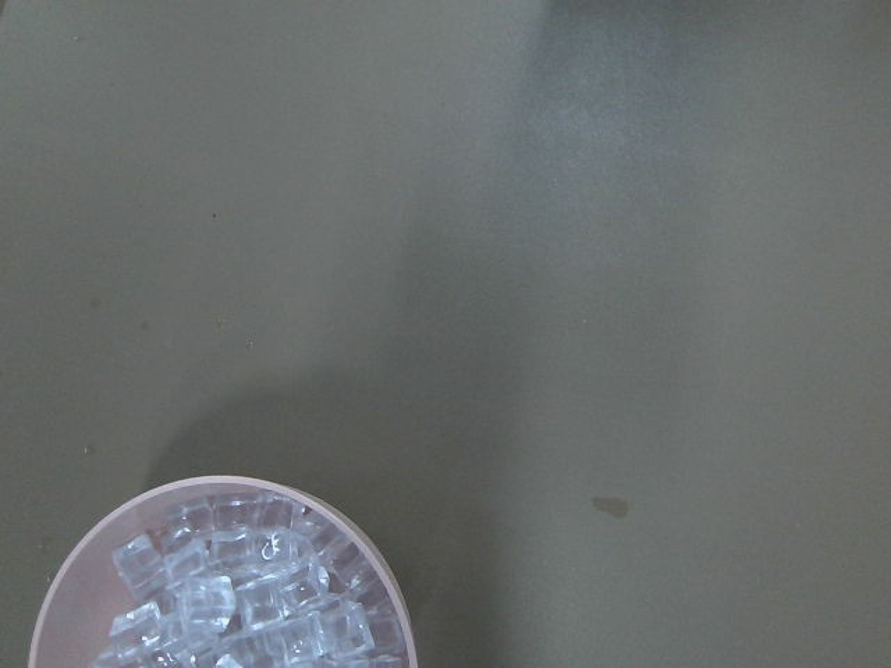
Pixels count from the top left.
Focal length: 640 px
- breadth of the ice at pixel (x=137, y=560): 24 mm
